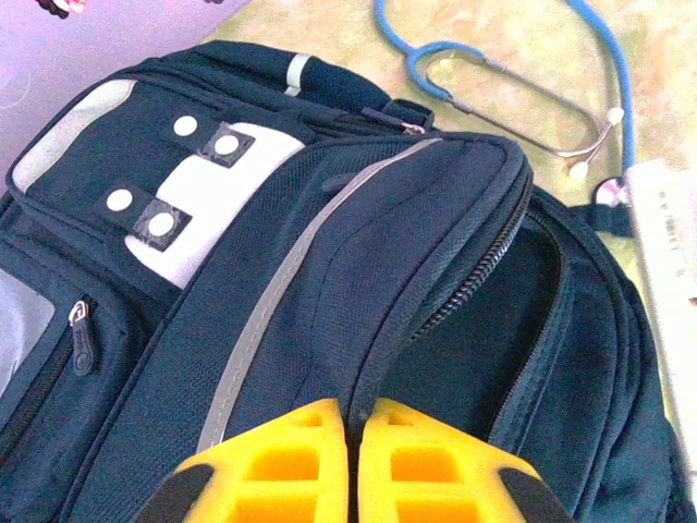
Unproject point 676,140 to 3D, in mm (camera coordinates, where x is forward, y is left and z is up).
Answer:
(345, -267, 99)

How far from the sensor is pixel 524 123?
362 millimetres

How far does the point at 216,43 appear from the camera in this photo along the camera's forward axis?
1.072ft

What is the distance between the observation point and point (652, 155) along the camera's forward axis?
34.2cm

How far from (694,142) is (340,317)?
386mm

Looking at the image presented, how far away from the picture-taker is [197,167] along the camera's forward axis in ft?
0.829

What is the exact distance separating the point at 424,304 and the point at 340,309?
0.88 inches

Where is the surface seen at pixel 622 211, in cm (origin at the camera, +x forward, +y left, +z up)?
(30.6, -19.8, 3.6)

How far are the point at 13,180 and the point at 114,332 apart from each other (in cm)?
13.7

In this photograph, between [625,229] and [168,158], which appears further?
[625,229]

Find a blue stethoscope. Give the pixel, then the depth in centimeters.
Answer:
(616, 55), 36.9 centimeters

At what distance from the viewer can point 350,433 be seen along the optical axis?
78 mm

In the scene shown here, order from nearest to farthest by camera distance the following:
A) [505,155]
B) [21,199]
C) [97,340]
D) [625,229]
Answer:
[505,155] → [97,340] → [21,199] → [625,229]

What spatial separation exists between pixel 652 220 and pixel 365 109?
0.603ft

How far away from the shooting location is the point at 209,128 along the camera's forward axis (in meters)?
0.263

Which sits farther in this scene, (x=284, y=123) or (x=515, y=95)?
(x=515, y=95)

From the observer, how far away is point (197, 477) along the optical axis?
0.061 metres

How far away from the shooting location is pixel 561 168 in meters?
0.345
